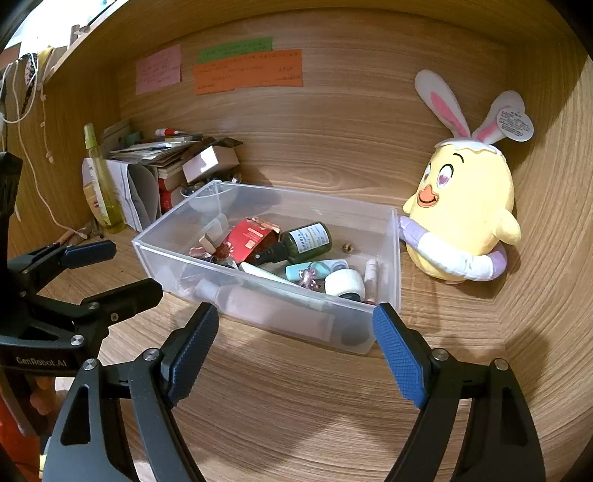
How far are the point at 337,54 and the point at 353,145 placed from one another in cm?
15.0

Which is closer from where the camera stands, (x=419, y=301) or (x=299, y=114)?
(x=419, y=301)

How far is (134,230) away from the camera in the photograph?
36.8 cm

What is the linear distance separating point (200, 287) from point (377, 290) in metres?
0.18

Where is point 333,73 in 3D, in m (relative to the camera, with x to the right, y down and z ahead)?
(0.055, -0.248, 0.282)

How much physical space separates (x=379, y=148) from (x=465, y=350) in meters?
0.30

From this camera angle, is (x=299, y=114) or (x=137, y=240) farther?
(x=299, y=114)

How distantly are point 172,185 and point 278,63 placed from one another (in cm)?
27.0

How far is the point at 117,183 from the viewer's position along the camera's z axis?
319 millimetres

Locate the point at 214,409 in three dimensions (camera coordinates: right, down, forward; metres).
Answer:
(-0.068, 0.139, 0.149)

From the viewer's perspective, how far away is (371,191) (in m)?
0.37

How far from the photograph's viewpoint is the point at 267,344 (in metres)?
0.21

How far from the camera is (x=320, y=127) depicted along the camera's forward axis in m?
0.34

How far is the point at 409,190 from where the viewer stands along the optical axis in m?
0.35

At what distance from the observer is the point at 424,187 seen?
0.25 m

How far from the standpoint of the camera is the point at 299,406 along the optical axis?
157 mm

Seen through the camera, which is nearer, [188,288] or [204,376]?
[204,376]

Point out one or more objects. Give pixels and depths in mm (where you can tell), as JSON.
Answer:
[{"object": "yellow plush chick", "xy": [465, 217], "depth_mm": 194}, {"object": "white tube", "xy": [267, 274]}]
